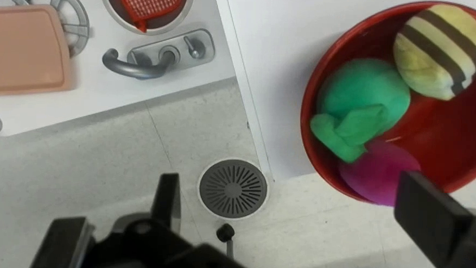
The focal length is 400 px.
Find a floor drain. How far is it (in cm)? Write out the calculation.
Position in the image: (232, 181)
Edges: (198, 189), (267, 189)
Size in the image = 267 − 198 = 69 px
Physical size ≈ 23.1 cm
Depth = focal length × physical size ÷ size in the image = 400 × 23.1 ÷ 69 = 133.9 cm
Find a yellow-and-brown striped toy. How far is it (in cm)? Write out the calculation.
Position in the image: (439, 51)
Edges: (403, 26), (474, 74)
Size in the image = √((474 − 403)² + (74 − 26)²) = 86 px
Physical size ≈ 5.2 cm
Depth = focal length × physical size ÷ size in the image = 400 × 5.2 ÷ 86 = 24.2 cm
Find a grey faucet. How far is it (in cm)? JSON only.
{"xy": [140, 70], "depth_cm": 57.1}
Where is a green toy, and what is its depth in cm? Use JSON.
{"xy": [364, 92], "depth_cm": 28.8}
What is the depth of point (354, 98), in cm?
29.1
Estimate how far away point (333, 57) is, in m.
0.294
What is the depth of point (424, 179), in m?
0.147
